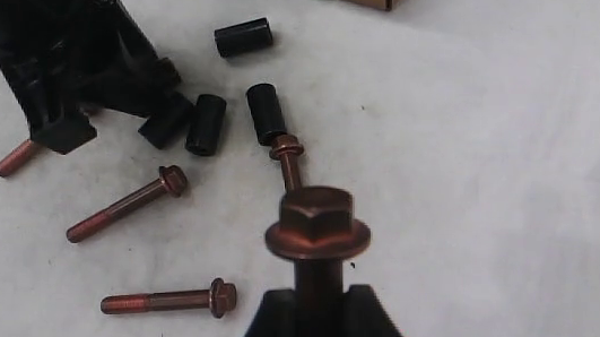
Between the sleeves and the copper bolt, the one more in the foreground is the copper bolt.
The true length of the sleeves, not its pixel size, is three centimetres.
The 3D distance between the sleeves at pixel column 244, row 36 and the copper bolt at pixel column 318, row 224 comes to twenty-four centimetres.
